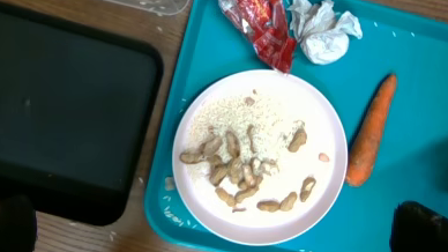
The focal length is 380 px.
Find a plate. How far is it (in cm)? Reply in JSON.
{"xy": [245, 231], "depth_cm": 40.2}
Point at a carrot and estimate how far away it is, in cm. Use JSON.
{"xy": [364, 153], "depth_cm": 39.7}
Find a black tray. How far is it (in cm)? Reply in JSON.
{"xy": [4, 89], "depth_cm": 39.4}
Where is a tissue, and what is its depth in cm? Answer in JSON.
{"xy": [322, 31], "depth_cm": 38.9}
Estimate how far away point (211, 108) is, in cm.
39.9
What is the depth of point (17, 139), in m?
0.396
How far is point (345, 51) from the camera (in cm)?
39.6
